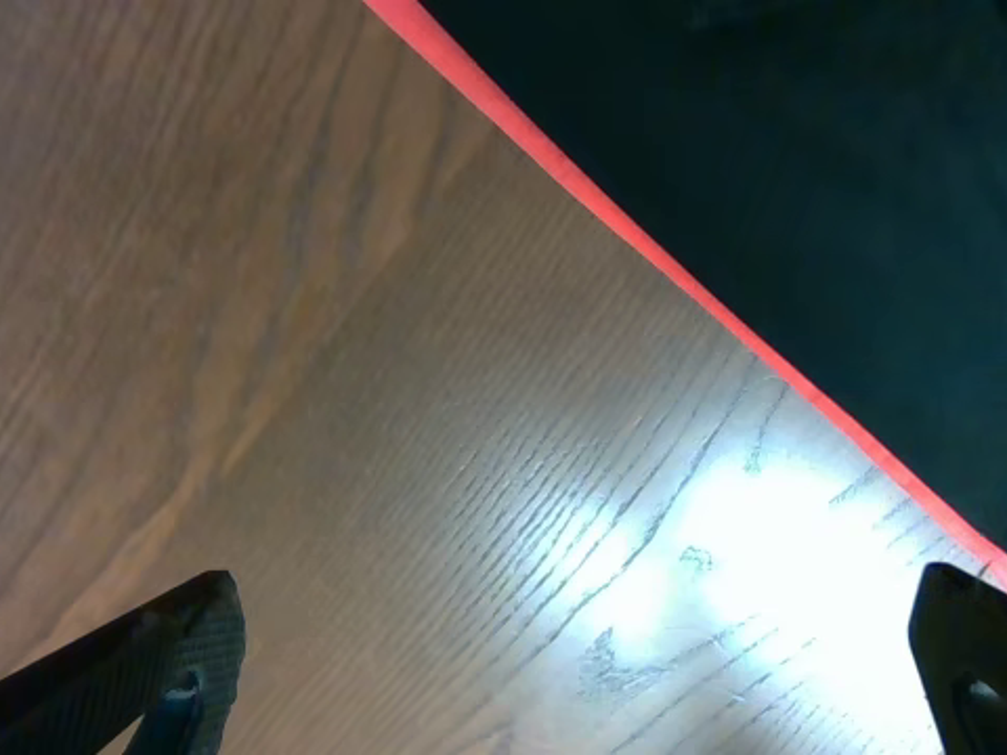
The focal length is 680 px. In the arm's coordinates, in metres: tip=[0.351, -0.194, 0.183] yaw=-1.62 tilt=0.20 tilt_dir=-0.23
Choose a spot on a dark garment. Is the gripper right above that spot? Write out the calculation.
Dark garment: at (938, 177)
Where the gripper would land: (556, 352)
Offset right in the image ≈ 0.148 m
Offset up in the image ≈ 0.071 m
Image right, in the arm's axes = (cos(yaw), sin(yaw)) = (cos(-1.62), sin(-1.62)) = (-0.049, -0.999)
Image up, in the arm's axes = (-sin(yaw), cos(yaw)) = (0.999, -0.049)
Move = offset right × image right + offset up × image up = 0.148 × (-0.049, -0.999) + 0.071 × (0.999, -0.049) = (0.064, -0.151) m
Goal = tip + move = (0.351, -0.194) + (0.064, -0.151) = (0.415, -0.345) m
Distance to move = √(0.064² + (-0.151)²) = 0.164 m
Lined up (within 0.02 m)? 0.164 ≥ 0.02, so no
